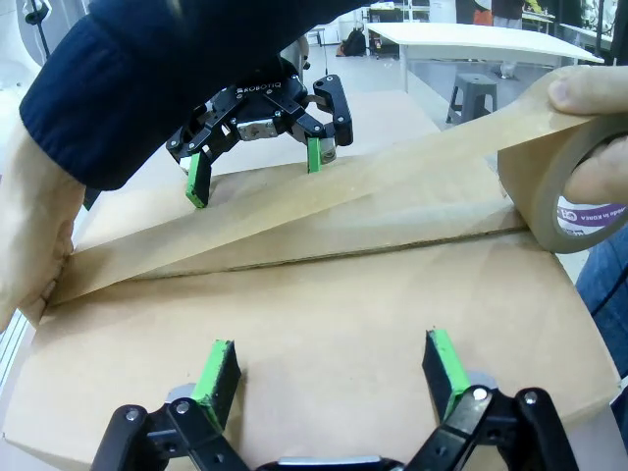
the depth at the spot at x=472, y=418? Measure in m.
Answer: About 0.079 m.
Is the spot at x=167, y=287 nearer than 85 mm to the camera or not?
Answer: no
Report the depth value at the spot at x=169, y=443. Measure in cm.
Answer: Its depth is about 8.6 cm.
